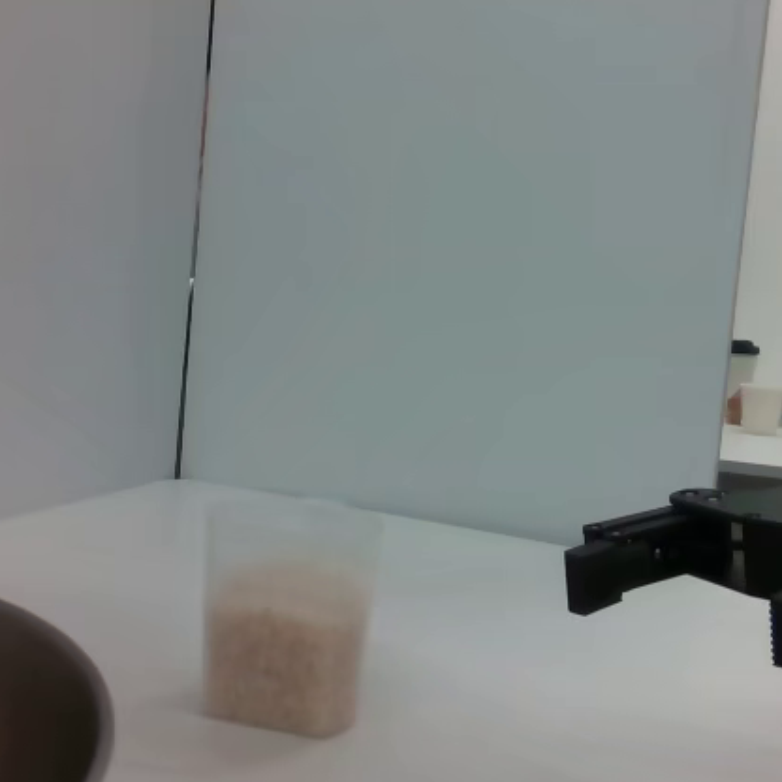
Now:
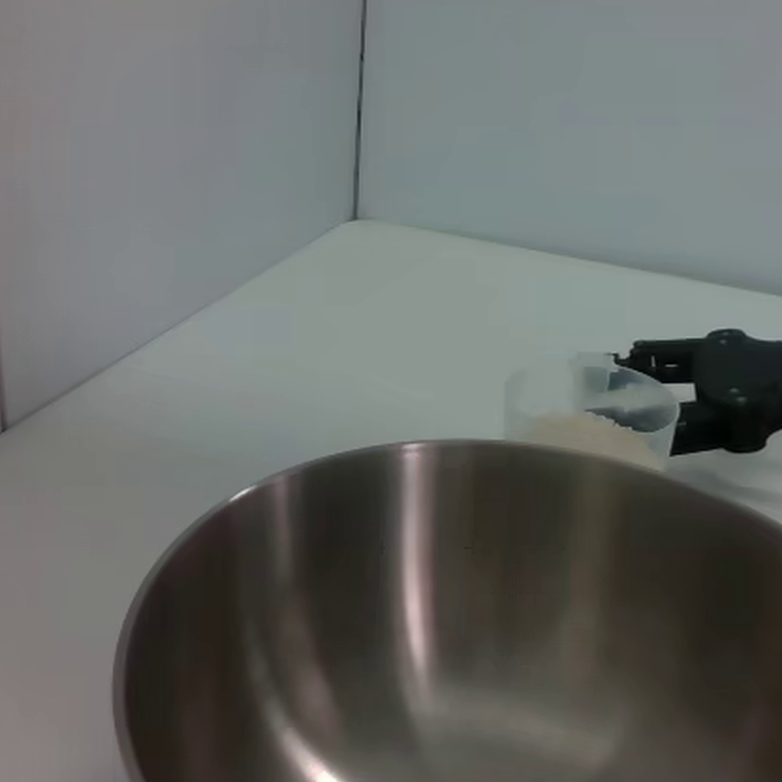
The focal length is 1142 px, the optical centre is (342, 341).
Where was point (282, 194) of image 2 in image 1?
[88, 429]
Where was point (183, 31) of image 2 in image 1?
out of view
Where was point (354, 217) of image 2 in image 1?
[173, 477]
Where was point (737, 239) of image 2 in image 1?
[541, 491]
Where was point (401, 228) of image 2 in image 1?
[221, 487]
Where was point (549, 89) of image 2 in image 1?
[360, 346]
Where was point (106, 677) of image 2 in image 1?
out of view
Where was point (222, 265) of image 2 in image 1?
[7, 484]
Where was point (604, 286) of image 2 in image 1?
[409, 533]
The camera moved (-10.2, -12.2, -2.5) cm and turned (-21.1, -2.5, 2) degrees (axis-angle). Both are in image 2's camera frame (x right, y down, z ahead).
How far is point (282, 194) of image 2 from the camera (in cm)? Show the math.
In image 1: (88, 429)
Lens distortion: small
Without the rotation = (88, 429) rotated by (21.1, 2.5, -2) degrees = (127, 8)
Disparity in y = 8 - 194 = -186 px
Pixels from centre = 8 - 341 = -333 px
Depth = (focal length * move down - pixels from centre * move ahead) / disparity = (1142 * (-12.2) - (-333) * (-2.5)) / (-186) = (-13932.4 - 832.5) / (-186) = -14764.9 / (-186) = 79.4 cm
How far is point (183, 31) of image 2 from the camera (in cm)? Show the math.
In image 1: out of view, so can't triangulate
Estimated depth ~ 64.3 cm
